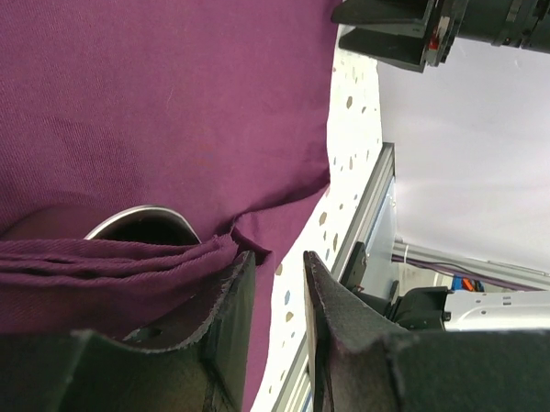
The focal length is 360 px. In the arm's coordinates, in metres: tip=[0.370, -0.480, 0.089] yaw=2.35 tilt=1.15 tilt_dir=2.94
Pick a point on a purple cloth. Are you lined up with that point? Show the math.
Purple cloth: pixel (172, 88)
Where the gripper would land if it went straight down: (156, 221)
Error right in the image ≈ 0.017 m
Error up in the image ≈ 0.065 m
Image right, in the arm's axes = (cos(yaw), sin(yaw)) = (cos(2.35), sin(2.35)) = (-0.703, 0.711)
Image up, in the arm's axes = (-sin(yaw), cos(yaw)) = (-0.711, -0.703)
Move = error right × image right + error up × image up = 0.017 × (-0.703, 0.711) + 0.065 × (-0.711, -0.703) = (-0.058, -0.034) m
Goal = tip + move = (0.370, -0.480) + (-0.058, -0.034) = (0.312, -0.514) m
Distance to move = √((-0.058)² + (-0.034)²) = 0.067 m
Lined up (within 0.02 m)? 0.067 ≥ 0.02, so no
